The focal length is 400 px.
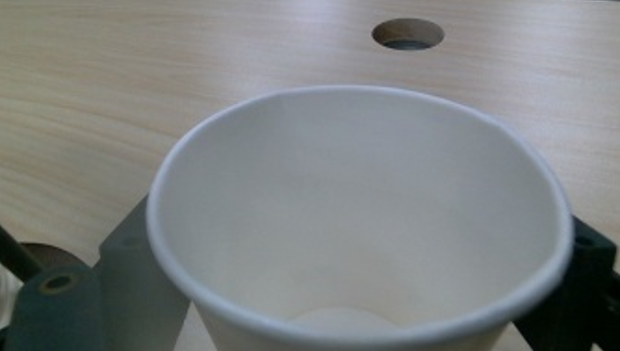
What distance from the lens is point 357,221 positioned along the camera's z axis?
0.112 metres

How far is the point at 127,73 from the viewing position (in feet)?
0.895

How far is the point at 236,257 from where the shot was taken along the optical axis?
97 mm

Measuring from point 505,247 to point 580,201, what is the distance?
0.383 feet

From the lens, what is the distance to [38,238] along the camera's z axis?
0.175 metres

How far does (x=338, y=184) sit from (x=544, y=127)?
15.0 cm

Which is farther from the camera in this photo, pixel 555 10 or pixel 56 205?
pixel 555 10

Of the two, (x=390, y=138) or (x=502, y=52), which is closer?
(x=390, y=138)

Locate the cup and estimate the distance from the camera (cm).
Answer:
(355, 220), 11.2 cm

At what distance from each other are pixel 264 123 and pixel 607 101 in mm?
210

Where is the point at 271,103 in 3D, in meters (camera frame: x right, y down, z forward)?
(-0.009, -0.017, 0.095)

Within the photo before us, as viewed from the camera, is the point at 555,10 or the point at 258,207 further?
the point at 555,10

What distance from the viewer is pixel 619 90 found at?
8.75 inches

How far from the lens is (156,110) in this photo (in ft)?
0.783

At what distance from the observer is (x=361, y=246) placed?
0.382ft

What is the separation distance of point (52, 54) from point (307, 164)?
29.4 centimetres

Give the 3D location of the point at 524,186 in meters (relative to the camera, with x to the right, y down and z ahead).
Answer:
(0.041, 0.002, 0.078)

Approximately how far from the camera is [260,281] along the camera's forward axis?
11.1 centimetres
